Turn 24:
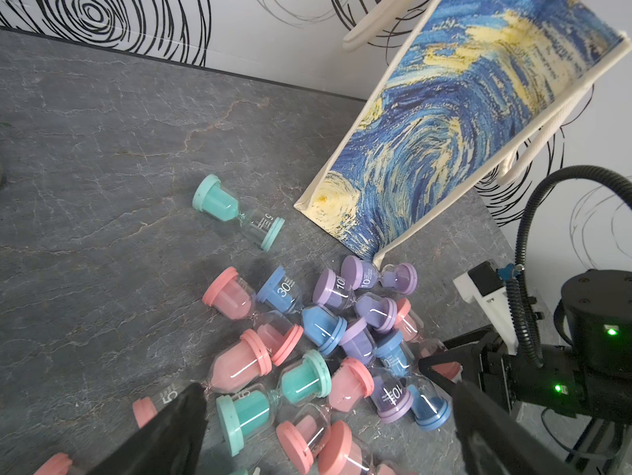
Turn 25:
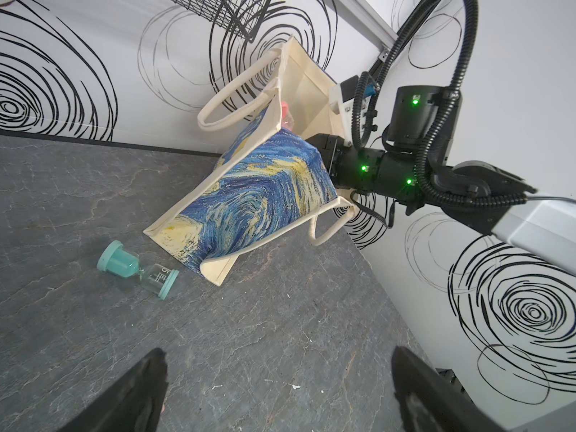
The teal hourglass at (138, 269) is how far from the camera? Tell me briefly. The teal hourglass at (138, 269) sits about 362 mm away.
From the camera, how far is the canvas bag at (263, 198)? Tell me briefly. Roughly 352 mm.
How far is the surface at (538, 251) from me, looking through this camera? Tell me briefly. I'd say 249 mm.
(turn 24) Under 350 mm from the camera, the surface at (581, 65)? Yes.
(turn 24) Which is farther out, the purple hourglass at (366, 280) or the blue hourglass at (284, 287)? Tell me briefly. That's the purple hourglass.
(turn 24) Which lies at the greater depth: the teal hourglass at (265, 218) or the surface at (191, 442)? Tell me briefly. I'd go with the teal hourglass at (265, 218).
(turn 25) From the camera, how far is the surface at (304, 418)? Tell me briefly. I'd say 378 mm.
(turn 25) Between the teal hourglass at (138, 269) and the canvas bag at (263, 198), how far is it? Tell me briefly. Best guess: 219 mm.
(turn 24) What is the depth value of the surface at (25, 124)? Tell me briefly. That's 299 mm.
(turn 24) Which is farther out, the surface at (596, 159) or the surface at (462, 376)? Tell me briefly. The surface at (596, 159) is farther.
